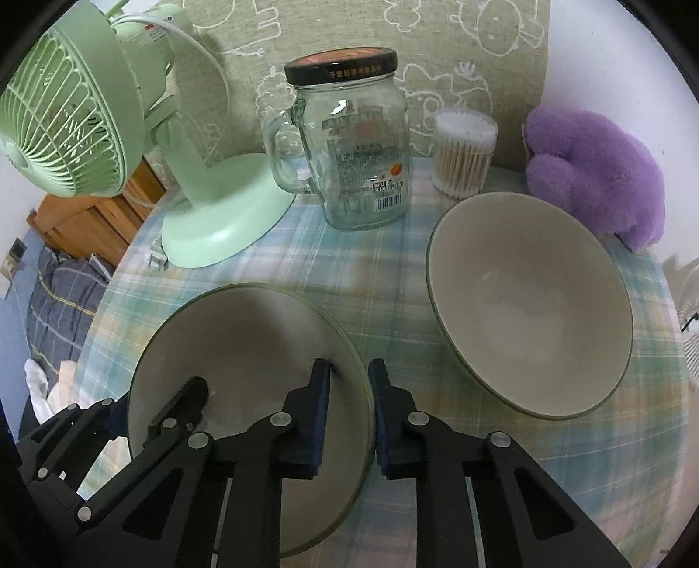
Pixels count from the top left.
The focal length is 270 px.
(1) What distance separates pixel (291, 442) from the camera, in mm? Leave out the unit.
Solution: 70
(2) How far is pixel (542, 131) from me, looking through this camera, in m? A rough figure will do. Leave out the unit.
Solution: 0.17
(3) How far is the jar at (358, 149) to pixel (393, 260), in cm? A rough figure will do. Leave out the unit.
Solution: 9
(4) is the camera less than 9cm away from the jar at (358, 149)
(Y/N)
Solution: N
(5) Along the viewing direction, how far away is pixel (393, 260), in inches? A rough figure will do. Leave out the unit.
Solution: 8
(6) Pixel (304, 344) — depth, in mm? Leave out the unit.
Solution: 129
